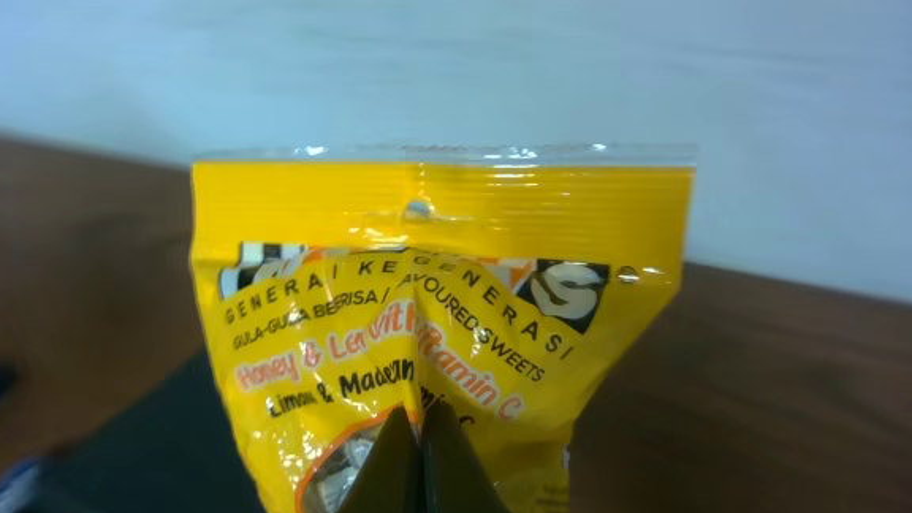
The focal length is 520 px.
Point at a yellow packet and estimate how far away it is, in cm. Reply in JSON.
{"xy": [415, 281], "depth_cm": 10.1}
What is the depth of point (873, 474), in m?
0.305
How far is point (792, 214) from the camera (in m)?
0.380
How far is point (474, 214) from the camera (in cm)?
10.8
